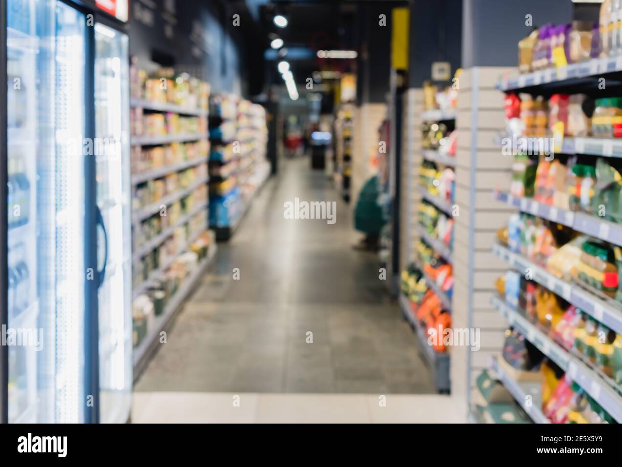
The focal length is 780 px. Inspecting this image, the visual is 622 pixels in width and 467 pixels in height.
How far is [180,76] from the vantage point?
8.69 m

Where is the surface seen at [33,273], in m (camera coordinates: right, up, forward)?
(-1.13, -0.16, 3.19)

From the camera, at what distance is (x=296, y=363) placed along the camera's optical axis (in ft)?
20.3

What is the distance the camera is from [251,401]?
522 centimetres

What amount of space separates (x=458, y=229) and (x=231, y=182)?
9307 mm

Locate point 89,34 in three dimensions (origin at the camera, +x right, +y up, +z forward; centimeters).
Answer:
(-102, 91, 358)

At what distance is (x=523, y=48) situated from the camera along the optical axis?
4.00 m

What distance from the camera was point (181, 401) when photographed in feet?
17.0

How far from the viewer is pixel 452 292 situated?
5458 mm

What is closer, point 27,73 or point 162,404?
point 27,73

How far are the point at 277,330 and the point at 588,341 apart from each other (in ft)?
14.4

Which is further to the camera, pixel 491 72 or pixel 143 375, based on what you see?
pixel 143 375

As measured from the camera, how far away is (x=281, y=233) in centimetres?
1391

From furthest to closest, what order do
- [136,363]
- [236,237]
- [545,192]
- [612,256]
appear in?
[236,237], [136,363], [545,192], [612,256]

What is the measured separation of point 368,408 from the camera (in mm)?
5098

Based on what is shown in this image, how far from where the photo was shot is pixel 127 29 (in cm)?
424

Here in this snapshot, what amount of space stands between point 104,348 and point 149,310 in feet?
7.16

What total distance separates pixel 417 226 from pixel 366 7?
8.35 meters

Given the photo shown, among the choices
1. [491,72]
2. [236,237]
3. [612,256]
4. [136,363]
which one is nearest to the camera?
[612,256]

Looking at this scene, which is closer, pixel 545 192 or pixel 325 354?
pixel 545 192

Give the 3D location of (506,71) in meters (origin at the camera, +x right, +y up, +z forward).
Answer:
(1.14, 0.95, 4.55)

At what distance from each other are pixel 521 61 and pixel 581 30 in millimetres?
741

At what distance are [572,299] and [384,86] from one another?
1154 cm
